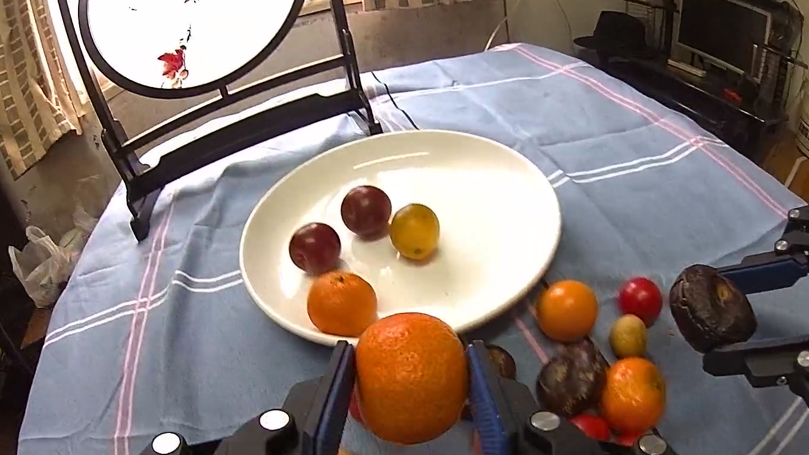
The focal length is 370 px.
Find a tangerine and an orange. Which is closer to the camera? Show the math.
Tangerine: at (342, 301), depth ≈ 21.2 cm
Orange: at (408, 357), depth ≈ 10.5 cm
Comparison: 10.5 < 21.2
Closer to the camera: orange
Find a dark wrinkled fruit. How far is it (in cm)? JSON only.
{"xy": [570, 381], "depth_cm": 16.9}
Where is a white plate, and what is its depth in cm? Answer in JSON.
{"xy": [494, 203], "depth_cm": 31.0}
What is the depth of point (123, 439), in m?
0.19
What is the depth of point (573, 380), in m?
0.17
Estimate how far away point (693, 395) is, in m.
0.16
